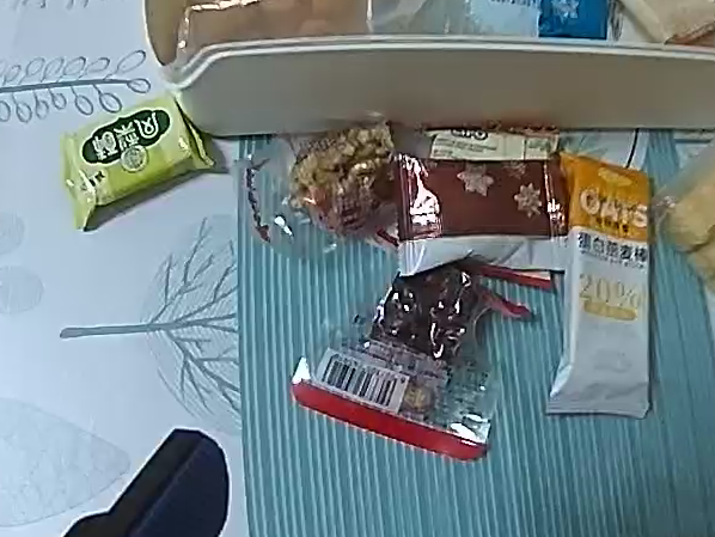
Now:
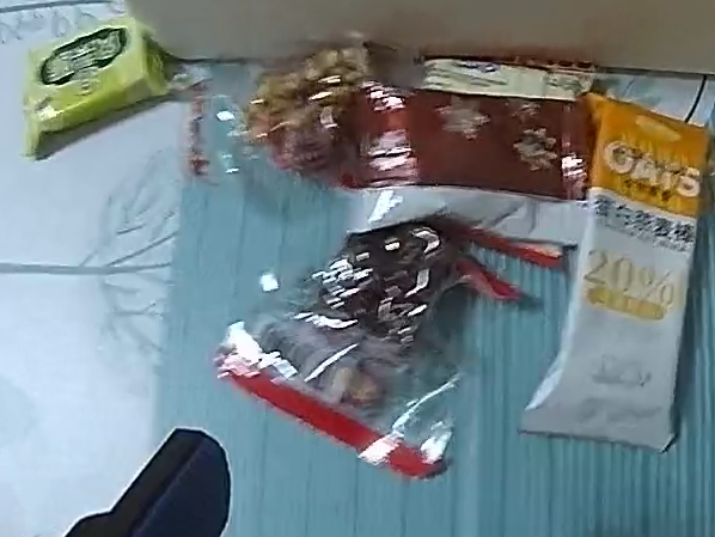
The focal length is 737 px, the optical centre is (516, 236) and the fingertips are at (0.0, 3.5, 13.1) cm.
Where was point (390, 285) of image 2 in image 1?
[433, 315]
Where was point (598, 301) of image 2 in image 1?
[590, 311]
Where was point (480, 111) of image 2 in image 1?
[487, 174]
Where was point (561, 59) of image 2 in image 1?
[532, 125]
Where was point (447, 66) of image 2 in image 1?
[448, 136]
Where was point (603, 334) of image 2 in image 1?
[596, 335]
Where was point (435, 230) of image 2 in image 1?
[464, 269]
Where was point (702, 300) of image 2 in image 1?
[656, 302]
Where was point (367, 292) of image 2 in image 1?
[414, 322]
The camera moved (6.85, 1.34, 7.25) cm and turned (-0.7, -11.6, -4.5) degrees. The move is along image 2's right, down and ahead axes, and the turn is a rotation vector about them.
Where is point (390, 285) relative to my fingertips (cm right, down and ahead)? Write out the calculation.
In image 1: (433, 315)
Lens distortion: small
Corrected for the turn = (433, 315) rotated by (0.7, 11.6, 4.5) degrees = (577, 305)
Disparity in x = 577 - 390 = 187 px
Pixels from centre = 577 - 516 = 61 px
Depth = (focal length · move right - pixels from centre · move ahead) / disparity = (737 · 6.85 - 61 · 7.25) / 187 = (5048.45 - 442.25) / 187 = 4606.2 / 187 = 24.6 cm
Right of the camera = (x - centre x) · depth / focal length = (390 - 516) · 24.6 / 737 = -4.2 cm
Down from the camera = (y - centre y) · depth / focal length = (285 - 236) · 24.6 / 737 = 1.6 cm
Offset = (right, down, depth) - fingertips = (-4.2, 1.6, 24.6) - (0.0, 3.5, 13.1) = (-4.2, -1.9, 11.5) cm
Would closing now pinch that exact spot? no
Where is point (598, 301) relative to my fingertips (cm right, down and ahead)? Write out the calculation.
In image 1: (590, 311)
Lens distortion: small
Corrected for the turn = (590, 311) rotated by (0.7, 11.6, 4.5) degrees = (740, 317)
Disparity in x = 740 - 598 = 142 px
Pixels from centre = 740 - 516 = 224 px
Depth = (focal length · move right - pixels from centre · move ahead) / disparity = (737 · 6.85 - 224 · 7.25) / 142 = (5048.45 - 1624) / 142 = 3424.45 / 142 = 24.1 cm
Right of the camera = (x - centre x) · depth / focal length = (598 - 516) · 24.1 / 737 = 2.7 cm
Down from the camera = (y - centre y) · depth / focal length = (301 - 236) · 24.1 / 737 = 2.1 cm
Offset = (right, down, depth) - fingertips = (2.7, 2.1, 24.1) - (0.0, 3.5, 13.1) = (2.7, -1.4, 11.0) cm
Would closing now pinch that exact spot? no
